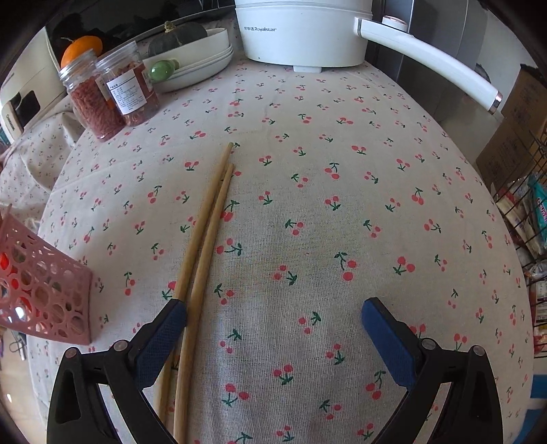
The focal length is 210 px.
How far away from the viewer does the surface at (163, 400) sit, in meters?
0.089 m.
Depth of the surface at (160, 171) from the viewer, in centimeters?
16.7 cm.
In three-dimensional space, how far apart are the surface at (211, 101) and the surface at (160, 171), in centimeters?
12.1 cm.
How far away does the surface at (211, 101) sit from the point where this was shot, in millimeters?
212 mm.
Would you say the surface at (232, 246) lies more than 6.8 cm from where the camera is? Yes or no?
Yes.
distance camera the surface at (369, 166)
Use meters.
0.156 m.
